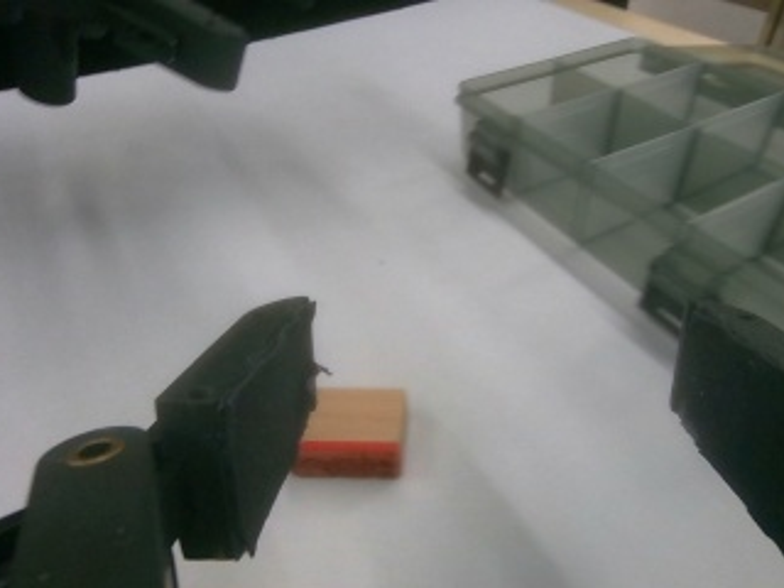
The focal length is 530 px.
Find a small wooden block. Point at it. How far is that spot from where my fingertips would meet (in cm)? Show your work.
Where the fingertips would meet: pixel (489, 335), depth ≈ 11.2 cm
Small wooden block: pixel (351, 439), depth ≈ 15.6 cm
Forward = object depth - fingertip depth = 15.6 - 11.2 = 4.4 cm
Right of the fingertips ≈ -3.7 cm
Down from the fingertips ≈ 3.4 cm
Total distance = √(forward² + right² + down²) = √(4.4² + (-3.7)² + 3.4²) = 6.7 cm
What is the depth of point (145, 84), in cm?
38.0
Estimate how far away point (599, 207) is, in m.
0.213
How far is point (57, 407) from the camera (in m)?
0.185
